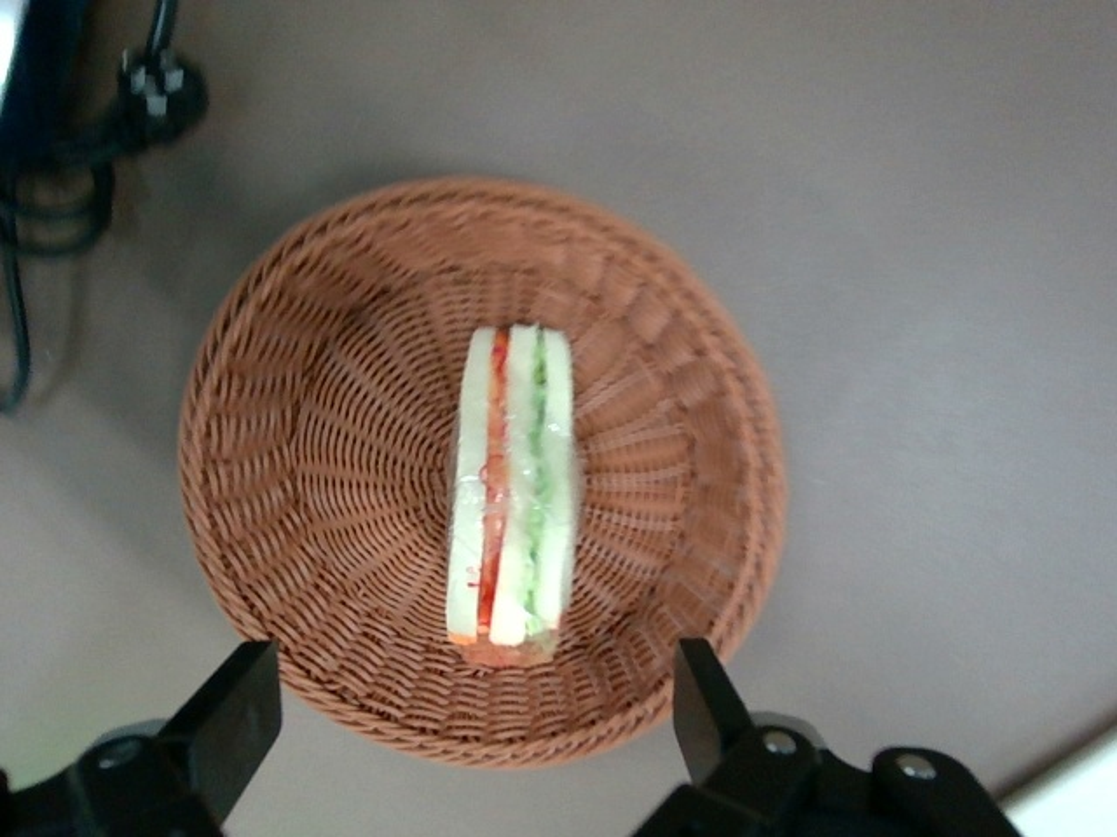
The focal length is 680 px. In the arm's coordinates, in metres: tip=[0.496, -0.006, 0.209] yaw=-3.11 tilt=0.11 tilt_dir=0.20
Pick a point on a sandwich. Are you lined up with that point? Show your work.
Sandwich: at (512, 496)
Going straight down, the gripper lands at: (566, 493)
Offset right in the image ≈ -0.022 m
Offset up in the image ≈ 0.000 m
Image right, in the arm's axes = (cos(yaw), sin(yaw)) = (cos(-3.11), sin(-3.11)) = (-1.000, -0.032)
Image up, in the arm's axes = (-sin(yaw), cos(yaw)) = (0.032, -1.000)
Move = offset right × image right + offset up × image up = -0.022 × (-1.000, -0.032) + 0.000 × (0.032, -1.000) = (0.022, 0.001) m
New position = tip + move = (0.496, -0.006) + (0.022, 0.001) = (0.518, -0.005) m
Distance to move = √(0.022² + 0.001²) = 0.022 m
Lined up (within 0.02 m)? 0.022 ≥ 0.02, so no
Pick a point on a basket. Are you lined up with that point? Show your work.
Basket: at (315, 401)
Going straight down, the gripper lands at: (566, 493)
Offset right in the image ≈ -0.144 m
Offset up in the image ≈ 0.029 m
Image right, in the arm's axes = (cos(yaw), sin(yaw)) = (cos(-3.11), sin(-3.11)) = (-1.000, -0.032)
Image up, in the arm's axes = (-sin(yaw), cos(yaw)) = (0.032, -1.000)
Move = offset right × image right + offset up × image up = -0.144 × (-1.000, -0.032) + 0.029 × (0.032, -1.000) = (0.145, -0.024) m
New position = tip + move = (0.496, -0.006) + (0.145, -0.024) = (0.641, -0.030) m
Distance to move = √(0.145² + (-0.024)²) = 0.147 m
Lined up (within 0.02 m)? 0.147 ≥ 0.02, so no
